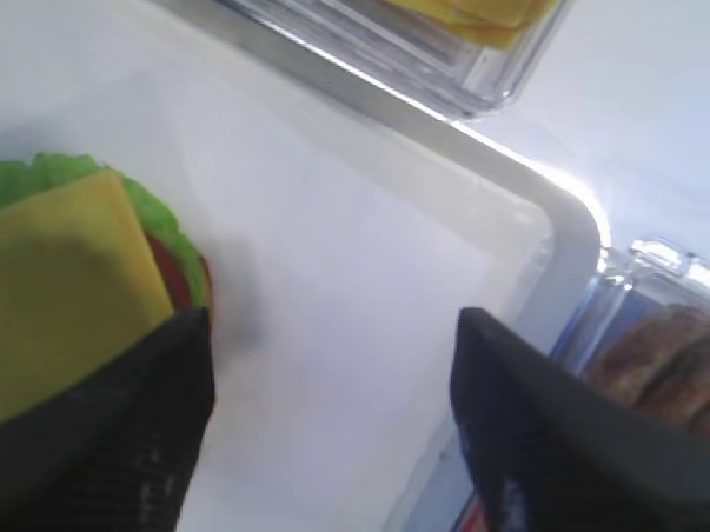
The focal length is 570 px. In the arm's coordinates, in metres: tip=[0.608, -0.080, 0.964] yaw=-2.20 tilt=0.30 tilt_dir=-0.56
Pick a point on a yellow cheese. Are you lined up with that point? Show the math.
Yellow cheese: pixel (59, 284)
Where the gripper would land: (338, 266)
Error right in the picture ≈ -0.097 m
Error up in the picture ≈ -0.001 m
Picture right, in the arm's axes = (cos(yaw), sin(yaw)) = (cos(-2.20), sin(-2.20)) = (-0.589, -0.808)
Picture up, in the arm's axes = (-sin(yaw), cos(yaw)) = (0.808, -0.589)
Move = error right · picture right + error up · picture up = -0.097 · (-0.589, -0.808) + (-0.001) · (0.808, -0.589) = (0.056, 0.079) m
Target = tip + move = (0.608, -0.080) + (0.056, 0.079) = (0.664, -0.001) m
Length of the move = √(0.056² + 0.079²) = 0.097 m
Lined up (within 0.02 m)? 0.097 ≥ 0.02, so no
